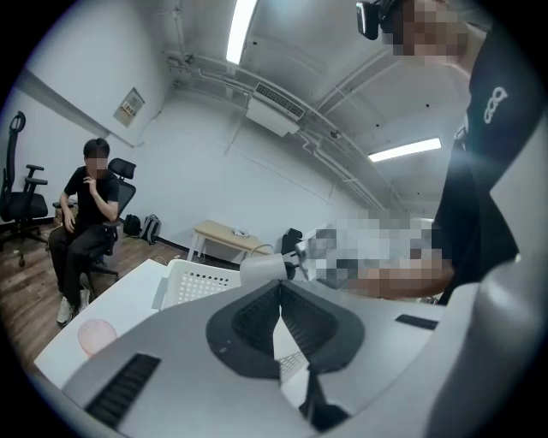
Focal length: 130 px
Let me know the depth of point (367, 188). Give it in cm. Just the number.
338.7
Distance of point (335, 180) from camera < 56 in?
no
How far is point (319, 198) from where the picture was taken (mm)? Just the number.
3053
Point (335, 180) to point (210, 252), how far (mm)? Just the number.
3427
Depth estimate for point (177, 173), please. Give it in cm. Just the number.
196.6
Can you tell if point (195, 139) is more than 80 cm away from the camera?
yes
